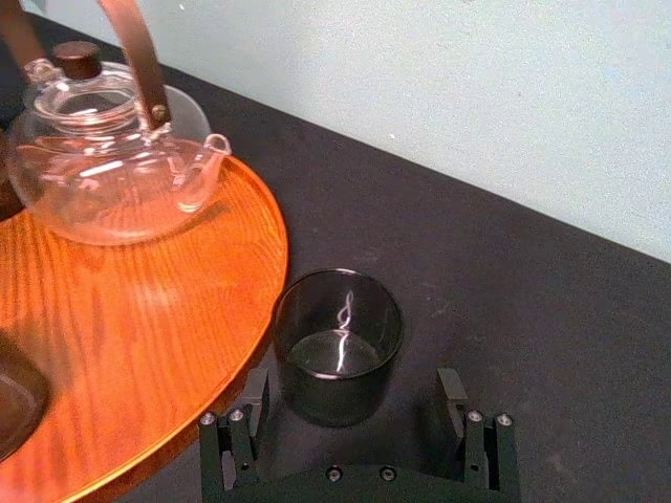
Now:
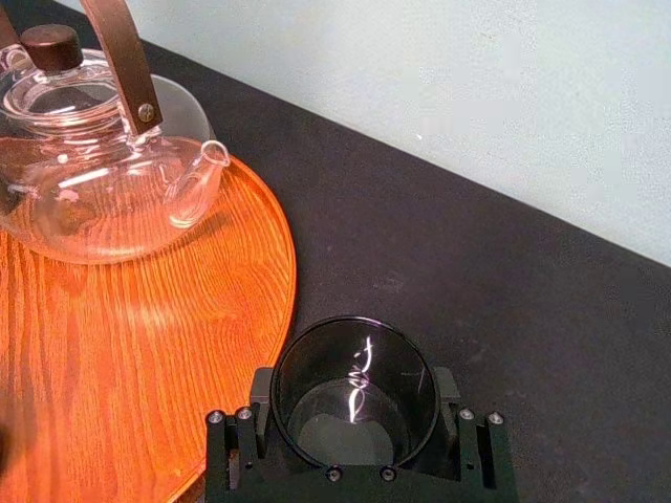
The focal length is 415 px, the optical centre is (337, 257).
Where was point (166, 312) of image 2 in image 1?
[176, 283]
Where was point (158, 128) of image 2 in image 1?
[169, 125]
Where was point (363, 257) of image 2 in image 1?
[344, 235]
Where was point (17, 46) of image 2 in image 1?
[42, 60]
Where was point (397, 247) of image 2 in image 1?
[374, 227]
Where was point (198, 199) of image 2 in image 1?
[202, 187]
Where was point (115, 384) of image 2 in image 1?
[136, 339]
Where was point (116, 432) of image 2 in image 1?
[140, 375]
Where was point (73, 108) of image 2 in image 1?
[94, 110]
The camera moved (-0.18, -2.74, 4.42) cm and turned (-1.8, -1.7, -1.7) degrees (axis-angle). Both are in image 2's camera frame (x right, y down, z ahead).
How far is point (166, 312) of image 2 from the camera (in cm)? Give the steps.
Same point in image 1: (176, 283)
Lens distortion: small
Without the rotation = (176, 283) rotated by (1.8, 1.7, 1.7) degrees = (190, 265)
Shift in y = 265 - 312 = -47 px
Pixels from centre = 265 - 257 = 8 px
Depth = (focal length * move down - pixels from centre * move ahead) / shift = (415 * (-2.74) - 8 * 4.42) / (-47) = (-1137.1 - 35.36) / (-47) = -1172.46 / (-47) = 24.9 cm
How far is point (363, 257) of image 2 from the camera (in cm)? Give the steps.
Same point in image 1: (344, 235)
Lens distortion: small
Without the rotation = (344, 235) rotated by (1.8, 1.7, 1.7) degrees = (357, 222)
Shift in y = 222 - 257 = -35 px
Pixels from centre = 222 - 257 = -35 px
Depth = (focal length * move down - pixels from centre * move ahead) / shift = (415 * (-2.74) - (-35) * 4.42) / (-35) = (-1137.1 - (-154.7)) / (-35) = -982.4 / (-35) = 28.1 cm
